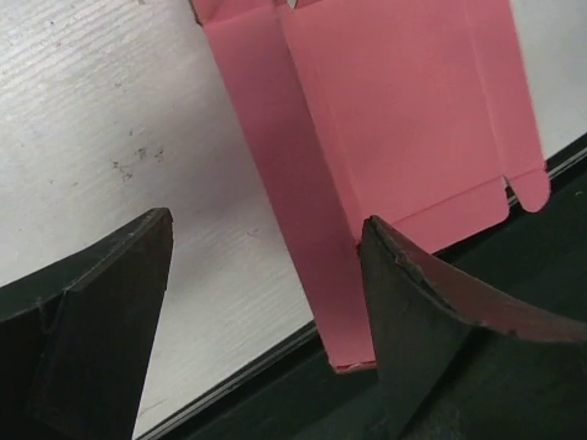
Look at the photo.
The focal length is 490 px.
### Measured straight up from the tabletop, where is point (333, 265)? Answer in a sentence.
Its height is 82 mm.

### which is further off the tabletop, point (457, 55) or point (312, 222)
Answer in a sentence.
Point (312, 222) is higher.

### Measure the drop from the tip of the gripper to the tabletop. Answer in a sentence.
The tips are 79 mm up.

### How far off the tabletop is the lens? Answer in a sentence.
It's 219 mm up.

